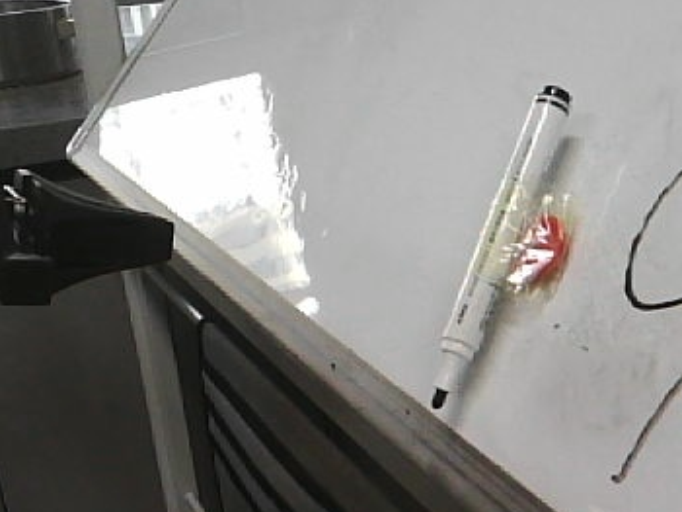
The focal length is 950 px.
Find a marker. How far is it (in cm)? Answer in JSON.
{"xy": [548, 113], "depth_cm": 37.8}
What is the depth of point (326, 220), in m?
0.511
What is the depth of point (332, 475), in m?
0.506
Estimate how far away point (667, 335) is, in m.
0.322
